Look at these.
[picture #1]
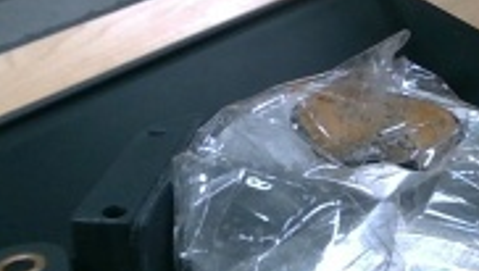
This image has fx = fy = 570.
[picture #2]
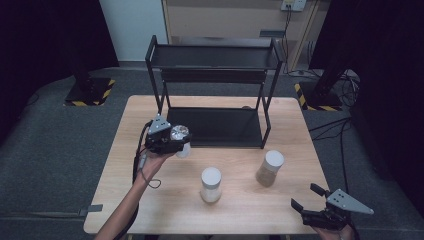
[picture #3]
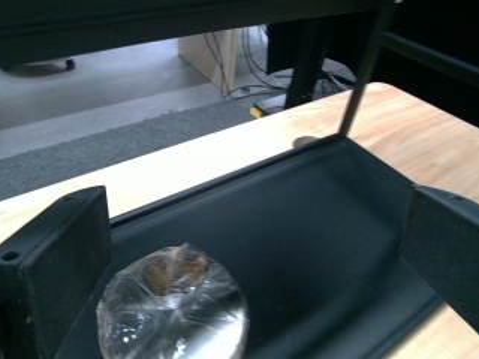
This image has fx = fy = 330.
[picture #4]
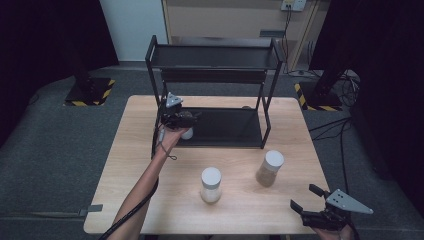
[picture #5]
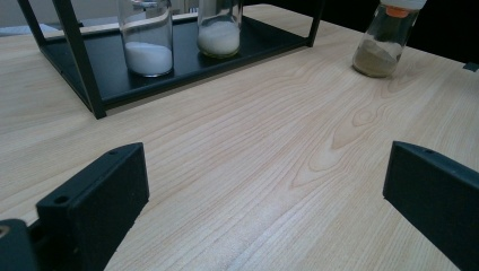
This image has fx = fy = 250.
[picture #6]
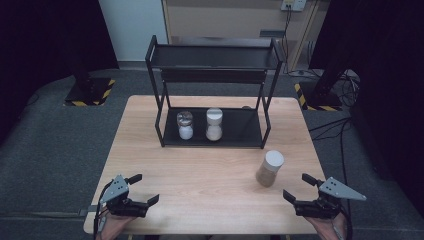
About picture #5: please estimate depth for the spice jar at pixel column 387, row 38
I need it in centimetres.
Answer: 35.4 cm
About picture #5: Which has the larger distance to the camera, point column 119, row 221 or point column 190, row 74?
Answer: point column 190, row 74
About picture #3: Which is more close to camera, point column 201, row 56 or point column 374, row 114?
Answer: point column 374, row 114
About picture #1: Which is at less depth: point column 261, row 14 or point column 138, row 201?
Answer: point column 138, row 201
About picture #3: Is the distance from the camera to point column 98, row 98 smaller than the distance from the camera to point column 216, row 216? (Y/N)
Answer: N
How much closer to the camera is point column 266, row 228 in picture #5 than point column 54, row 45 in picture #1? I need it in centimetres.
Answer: 26.9 cm
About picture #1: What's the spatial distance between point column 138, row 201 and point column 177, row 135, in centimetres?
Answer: 2.1 cm
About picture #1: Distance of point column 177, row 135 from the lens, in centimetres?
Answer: 9.7 cm
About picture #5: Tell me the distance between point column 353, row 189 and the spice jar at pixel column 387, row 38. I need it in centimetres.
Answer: 26.7 cm
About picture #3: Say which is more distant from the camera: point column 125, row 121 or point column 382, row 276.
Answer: point column 125, row 121
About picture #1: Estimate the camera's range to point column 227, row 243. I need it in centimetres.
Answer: 7.8 cm
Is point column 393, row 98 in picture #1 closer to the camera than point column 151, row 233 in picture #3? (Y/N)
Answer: Y
